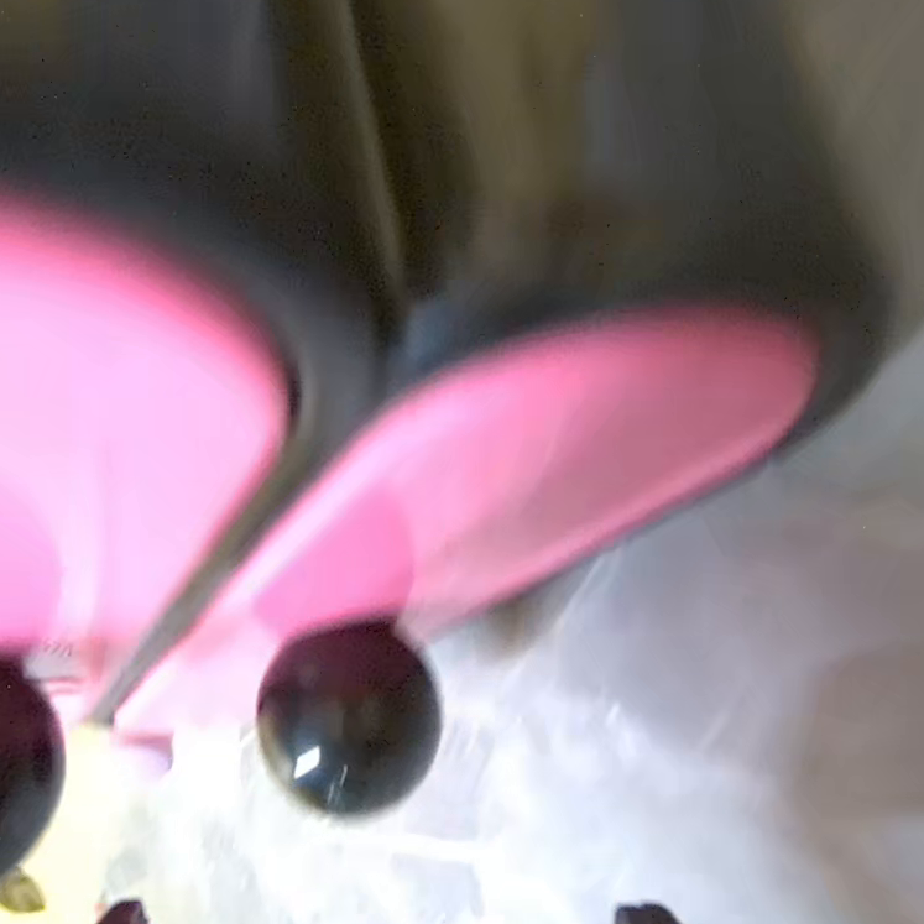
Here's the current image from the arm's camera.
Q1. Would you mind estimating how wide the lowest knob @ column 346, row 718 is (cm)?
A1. Something like 3.0 cm.

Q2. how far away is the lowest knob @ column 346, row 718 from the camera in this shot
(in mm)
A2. Around 129 mm.

